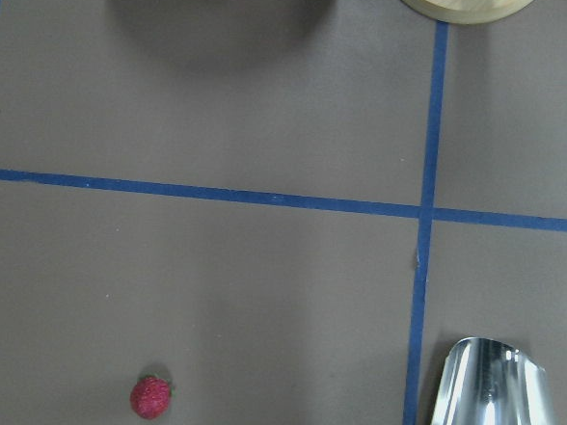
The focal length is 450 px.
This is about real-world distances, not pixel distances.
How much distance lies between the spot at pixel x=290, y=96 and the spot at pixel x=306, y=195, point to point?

0.084 m

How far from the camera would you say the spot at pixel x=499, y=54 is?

0.366 m

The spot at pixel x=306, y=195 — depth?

0.371 m

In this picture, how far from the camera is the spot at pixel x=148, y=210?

0.381 m

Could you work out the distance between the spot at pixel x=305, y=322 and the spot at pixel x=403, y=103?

0.197 m

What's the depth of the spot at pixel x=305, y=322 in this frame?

0.365 m

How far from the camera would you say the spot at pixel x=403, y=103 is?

0.369 m

